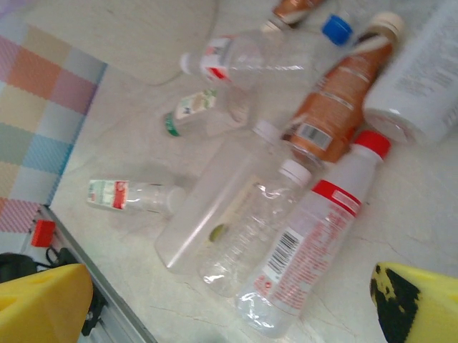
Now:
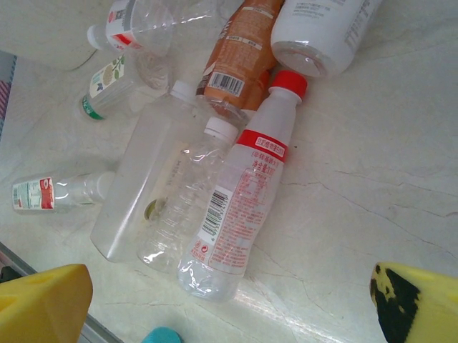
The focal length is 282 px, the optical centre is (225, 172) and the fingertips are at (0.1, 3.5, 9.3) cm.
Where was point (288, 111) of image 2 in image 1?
[367, 170]
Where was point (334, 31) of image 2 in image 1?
[433, 109]
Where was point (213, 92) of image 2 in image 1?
[299, 141]
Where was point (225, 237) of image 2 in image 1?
[290, 278]
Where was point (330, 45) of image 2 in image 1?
[426, 121]
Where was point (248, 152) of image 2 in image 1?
[324, 203]
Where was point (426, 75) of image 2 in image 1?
out of view
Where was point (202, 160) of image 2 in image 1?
[275, 198]
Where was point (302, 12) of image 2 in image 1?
[403, 87]
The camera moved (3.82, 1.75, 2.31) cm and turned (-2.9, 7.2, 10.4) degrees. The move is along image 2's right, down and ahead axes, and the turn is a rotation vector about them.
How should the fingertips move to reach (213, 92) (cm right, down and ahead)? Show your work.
In image 1: (299, 141)
Lens distortion: small
Corrected for the turn = (299, 141) rotated by (2.9, -7.2, -10.4) degrees = (255, 118)
Parallax in x = 255 − 213 = 42 px
Pixels from centre = 255 − 225 = 30 px
Depth = (focal length × move right − pixels from centre × move ahead) ÷ parallax = (282 × 3.82 − 30 × 2.31) ÷ 42 = (1077.24 − 69.3) ÷ 42 = 1007.94 ÷ 42 = 24.0 cm
Right of the camera = (x − centre x) × depth ÷ focal length = (213 − 225) × 24.0 ÷ 282 = -1.0 cm
Down from the camera = (y − centre y) × depth ÷ focal length = (92 − 172) × 24.0 ÷ 282 = -6.8 cm
From the fingertips = (right, down, depth) − fingertips = (-1.0, -6.8, 24.0) − (0.1, 3.5, 9.3) = (-1.1, -10.3, 14.7) cm
Between the fingers? no
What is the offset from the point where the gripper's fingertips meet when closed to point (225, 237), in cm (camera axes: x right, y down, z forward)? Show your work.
In image 1: (290, 278)
Lens distortion: small
Corrected for the turn = (290, 278) rotated by (2.9, -7.2, -10.4) degrees = (269, 250)
Parallax in x = 269 − 225 = 44 px
Pixels from centre = 269 − 225 = 44 px
Depth = (focal length × move right − pixels from centre × move ahead) ÷ parallax = (282 × 3.82 − 44 × 2.31) ÷ 44 = (1077.24 − 101.64) ÷ 44 = 975.6 ÷ 44 = 22.2 cm
Right of the camera = (x − centre x) × depth ÷ focal length = (225 − 225) × 22.2 ÷ 282 = 0.0 cm
Down from the camera = (y − centre y) × depth ÷ focal length = (237 − 172) × 22.2 ÷ 282 = 5.1 cm
From the fingertips = (right, down, depth) − fingertips = (0.0, 5.1, 22.2) − (0.1, 3.5, 9.3) = (-0.1, 1.6, 12.9) cm
Between the fingers? no
